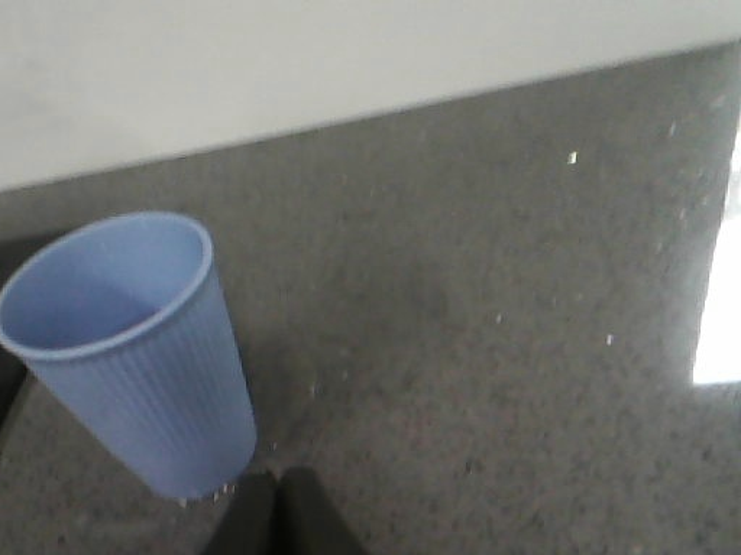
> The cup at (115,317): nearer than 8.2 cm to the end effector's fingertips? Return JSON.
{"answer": false}
